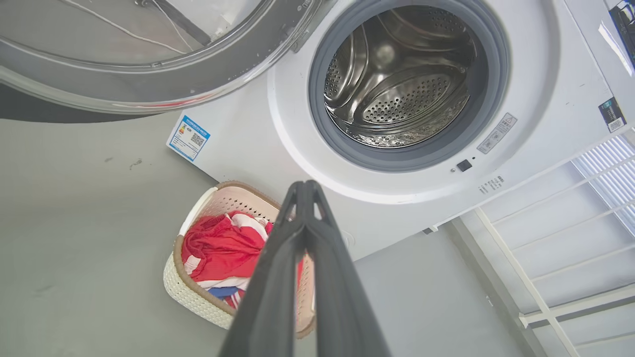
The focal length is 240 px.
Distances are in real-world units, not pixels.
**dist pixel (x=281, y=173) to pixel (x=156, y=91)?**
Close to 344mm.

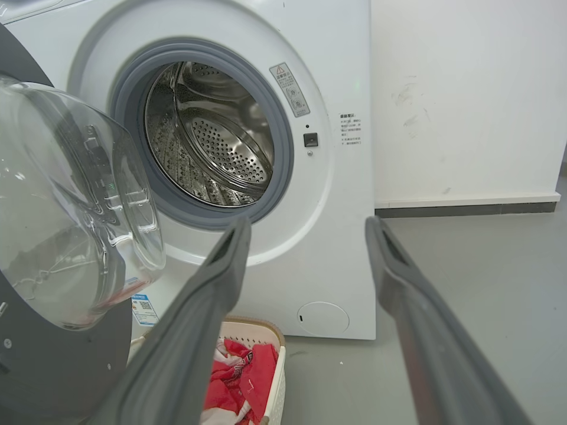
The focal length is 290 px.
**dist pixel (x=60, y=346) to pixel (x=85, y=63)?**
Close to 456mm.

